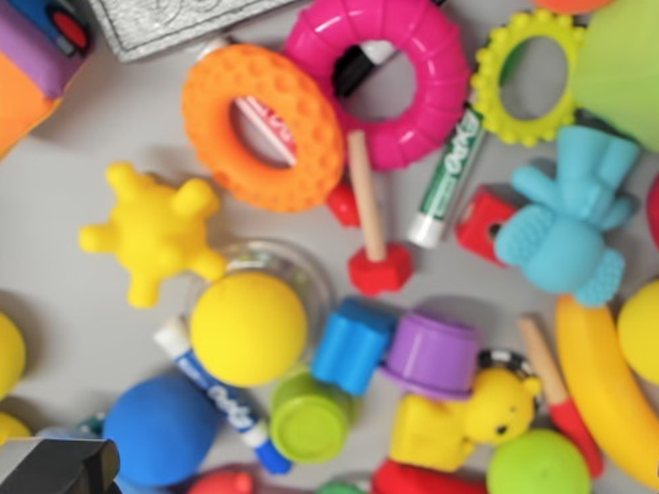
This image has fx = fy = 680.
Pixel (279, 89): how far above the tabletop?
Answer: It's 5.2cm up.
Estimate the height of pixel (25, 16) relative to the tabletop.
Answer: Its height is 5.3cm.
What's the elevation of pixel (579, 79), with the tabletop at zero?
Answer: It's 2.4cm up.
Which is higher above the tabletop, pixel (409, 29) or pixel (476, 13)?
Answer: Pixel (409, 29) is higher.
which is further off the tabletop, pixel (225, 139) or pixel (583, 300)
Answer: It's pixel (583, 300).
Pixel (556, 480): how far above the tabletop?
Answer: It's 5.2cm up.
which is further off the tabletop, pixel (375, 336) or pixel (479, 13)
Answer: It's pixel (375, 336).
